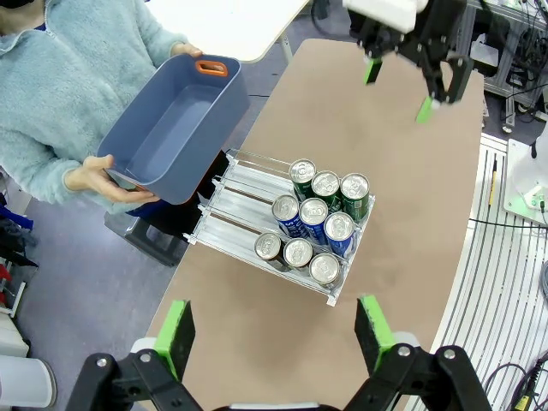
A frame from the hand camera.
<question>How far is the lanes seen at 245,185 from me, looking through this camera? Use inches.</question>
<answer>29.6 in</answer>
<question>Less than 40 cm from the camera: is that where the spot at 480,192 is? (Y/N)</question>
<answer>N</answer>
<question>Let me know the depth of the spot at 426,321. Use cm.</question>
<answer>53.5 cm</answer>
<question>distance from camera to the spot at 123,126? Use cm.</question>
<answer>54.7 cm</answer>
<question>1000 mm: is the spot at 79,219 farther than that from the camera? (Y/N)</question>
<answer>Y</answer>
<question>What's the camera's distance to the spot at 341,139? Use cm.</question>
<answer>74.0 cm</answer>
